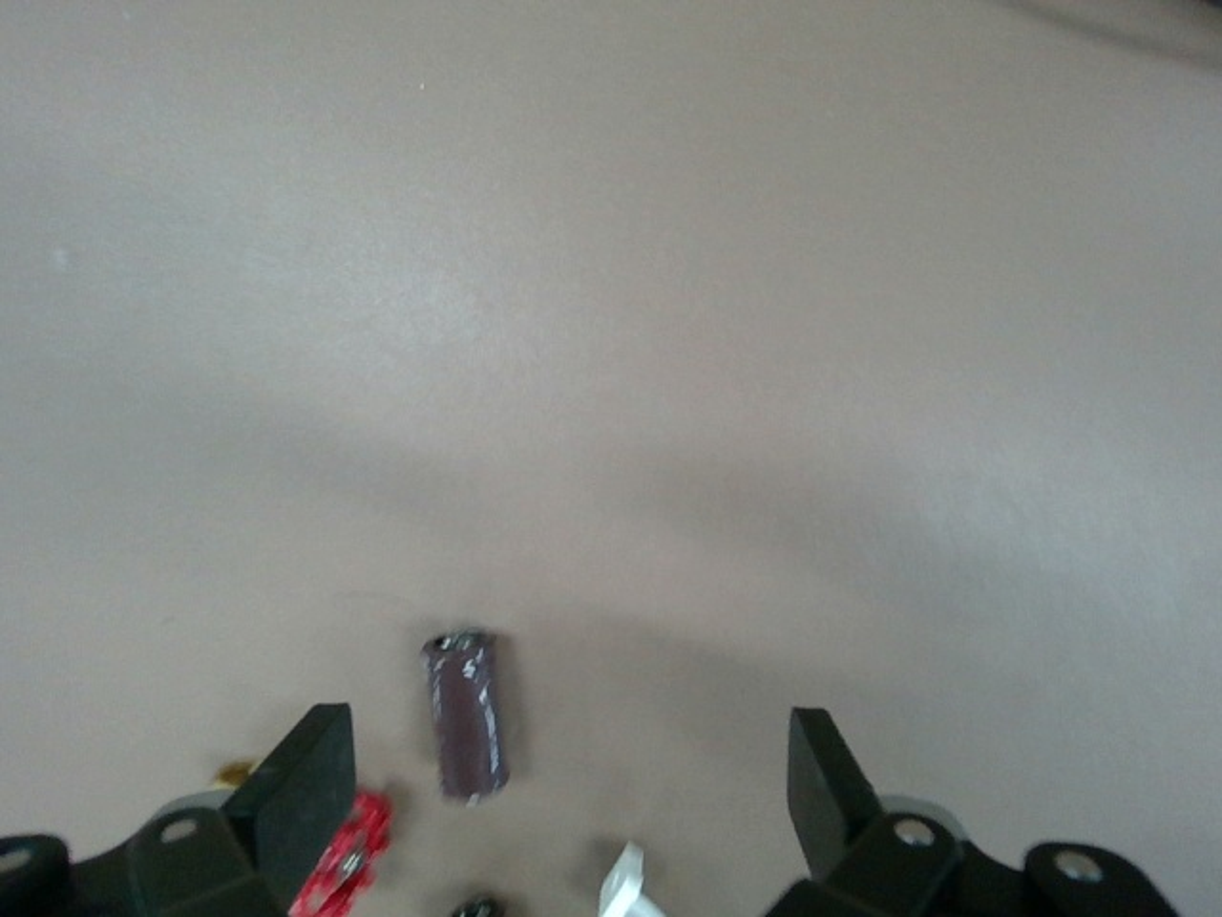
Operator: how wide the capacitor is in inches? Round it.
Robot: I'd say 1 inch.
Operator: Length of the capacitor in inches? Round it.
Robot: Roughly 3 inches.
